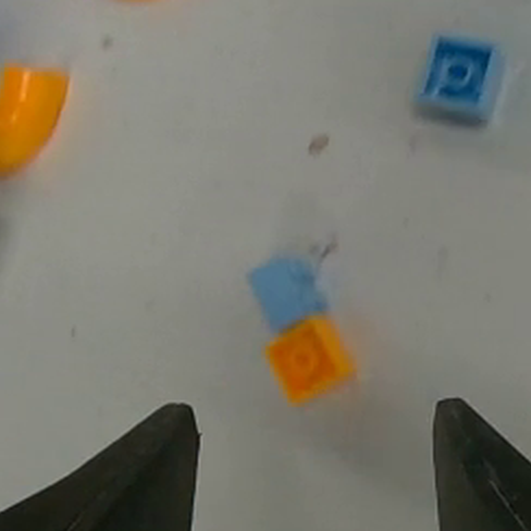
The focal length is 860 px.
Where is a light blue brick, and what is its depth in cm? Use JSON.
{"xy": [283, 292], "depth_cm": 20.1}
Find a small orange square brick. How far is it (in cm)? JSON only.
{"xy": [310, 360], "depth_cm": 20.3}
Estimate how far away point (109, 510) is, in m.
0.10
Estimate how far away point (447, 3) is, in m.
0.20
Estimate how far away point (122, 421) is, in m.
0.23
